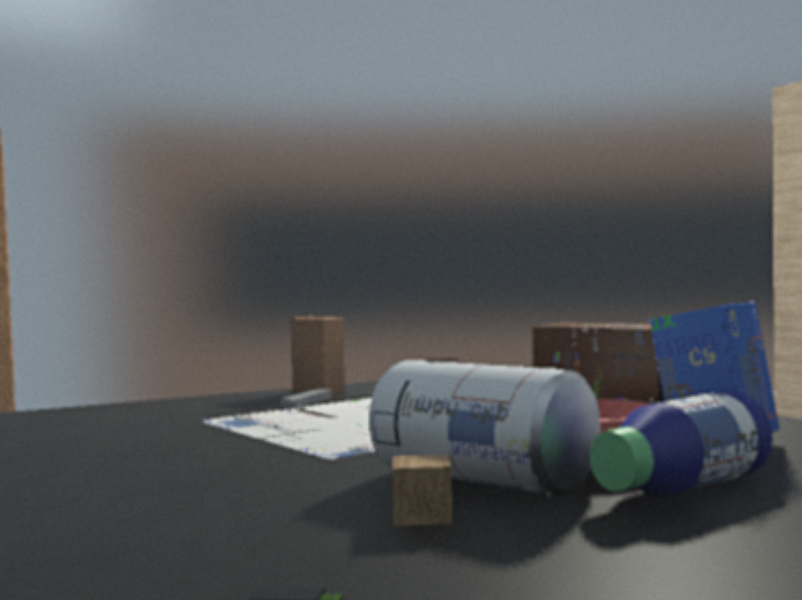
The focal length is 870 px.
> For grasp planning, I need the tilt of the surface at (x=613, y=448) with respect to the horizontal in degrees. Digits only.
89
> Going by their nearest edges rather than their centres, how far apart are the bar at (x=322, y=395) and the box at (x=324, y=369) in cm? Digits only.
0.7
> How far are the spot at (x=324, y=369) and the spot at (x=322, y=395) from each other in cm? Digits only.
3.4
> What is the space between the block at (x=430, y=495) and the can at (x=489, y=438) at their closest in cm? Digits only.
2.1
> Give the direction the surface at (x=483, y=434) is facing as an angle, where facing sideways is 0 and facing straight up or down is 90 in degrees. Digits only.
3
